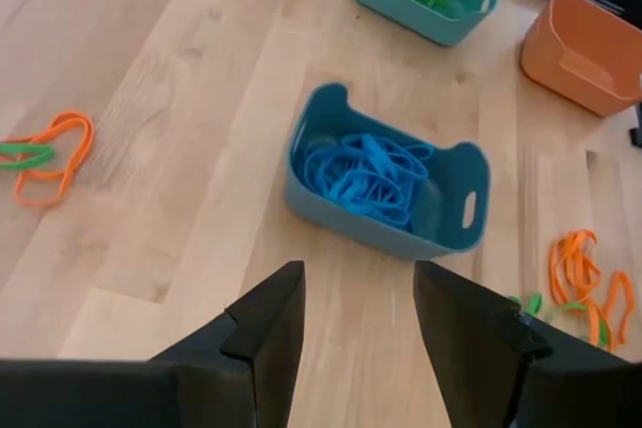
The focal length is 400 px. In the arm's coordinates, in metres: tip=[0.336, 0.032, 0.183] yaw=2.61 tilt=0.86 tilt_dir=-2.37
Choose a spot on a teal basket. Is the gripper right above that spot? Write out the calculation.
Teal basket: at (446, 26)
Spot straight below the gripper: (261, 363)
Error right in the picture ≈ 0.164 m
Error up in the picture ≈ 0.338 m
Picture right, in the arm's axes = (cos(yaw), sin(yaw)) = (cos(2.61), sin(2.61)) = (-0.862, 0.507)
Picture up, in the arm's axes = (-sin(yaw), cos(yaw)) = (-0.507, -0.862)
Move = error right × picture right + error up × picture up = 0.164 × (-0.862, 0.507) + 0.338 × (-0.507, -0.862) = (-0.313, -0.208) m
Goal = tip + move = (0.336, 0.032) + (-0.313, -0.208) = (0.023, -0.176) m
Distance to move = √((-0.313)² + (-0.208)²) = 0.376 m
Lined up (within 0.02 m)? 0.376 ≥ 0.02, so no
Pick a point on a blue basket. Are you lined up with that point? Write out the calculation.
Blue basket: at (328, 120)
Spot straight below the gripper: (261, 363)
Error right in the picture ≈ 0.036 m
Error up in the picture ≈ 0.189 m
Picture right, in the arm's axes = (cos(yaw), sin(yaw)) = (cos(2.61), sin(2.61)) = (-0.862, 0.507)
Picture up, in the arm's axes = (-sin(yaw), cos(yaw)) = (-0.507, -0.862)
Move = error right × picture right + error up × picture up = 0.036 × (-0.862, 0.507) + 0.189 × (-0.507, -0.862) = (-0.127, -0.145) m
Goal = tip + move = (0.336, 0.032) + (-0.127, -0.145) = (0.209, -0.113) m
Distance to move = √((-0.127)² + (-0.145)²) = 0.193 m
Lined up (within 0.02 m)? 0.193 ≥ 0.02, so no
